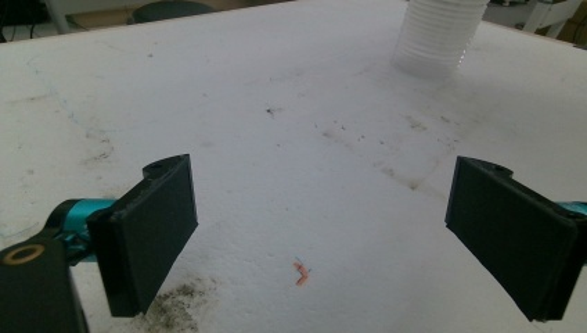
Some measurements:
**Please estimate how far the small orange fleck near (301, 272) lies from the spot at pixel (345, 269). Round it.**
2 cm

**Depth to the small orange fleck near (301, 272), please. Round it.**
13 cm or so.

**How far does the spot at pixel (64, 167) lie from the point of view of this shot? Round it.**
Estimated at 17 cm.

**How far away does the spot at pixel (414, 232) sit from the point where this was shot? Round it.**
I'd say 16 cm.

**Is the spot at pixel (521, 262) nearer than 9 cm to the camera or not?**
Yes

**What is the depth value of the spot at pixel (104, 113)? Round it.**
It's roughly 22 cm from the lens.

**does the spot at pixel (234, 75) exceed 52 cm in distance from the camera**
No

